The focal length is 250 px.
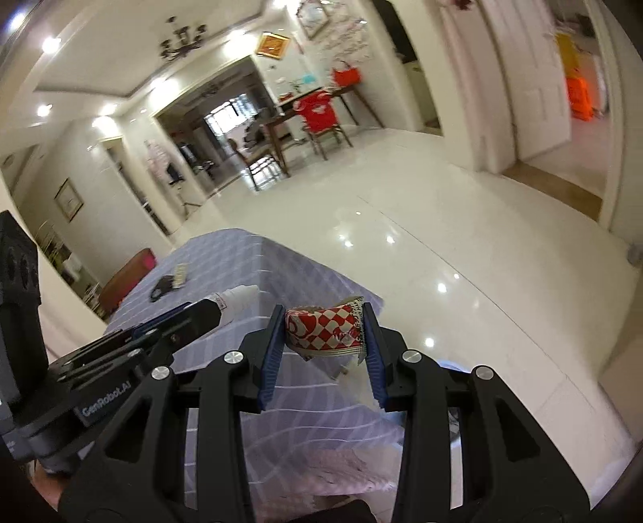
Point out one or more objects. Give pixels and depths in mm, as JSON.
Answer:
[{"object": "red checked wrapper", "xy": [323, 330], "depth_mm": 107}]

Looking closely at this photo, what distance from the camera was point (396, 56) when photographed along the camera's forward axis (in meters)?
1.906

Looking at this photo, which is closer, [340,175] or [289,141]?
[340,175]

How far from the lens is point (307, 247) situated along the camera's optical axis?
159.4 centimetres

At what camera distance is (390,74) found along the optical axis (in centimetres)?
204.0

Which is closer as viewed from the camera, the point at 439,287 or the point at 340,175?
the point at 439,287

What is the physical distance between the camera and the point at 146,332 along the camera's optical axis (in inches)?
3.62

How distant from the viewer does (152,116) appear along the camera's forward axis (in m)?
3.164

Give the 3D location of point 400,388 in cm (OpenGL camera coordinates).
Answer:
(2.3, -4.2, -6.3)

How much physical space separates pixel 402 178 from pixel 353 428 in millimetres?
1735

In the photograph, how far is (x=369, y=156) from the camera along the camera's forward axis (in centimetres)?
232.0

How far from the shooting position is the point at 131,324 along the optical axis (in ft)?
1.235

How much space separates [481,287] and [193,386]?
40.49 inches

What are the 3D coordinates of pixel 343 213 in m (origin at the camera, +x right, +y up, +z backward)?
(0.146, 0.243, -1.714)

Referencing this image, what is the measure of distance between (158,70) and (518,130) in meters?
4.719

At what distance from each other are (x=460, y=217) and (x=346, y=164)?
149.9 centimetres

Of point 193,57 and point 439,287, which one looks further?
point 193,57

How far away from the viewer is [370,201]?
1.675m
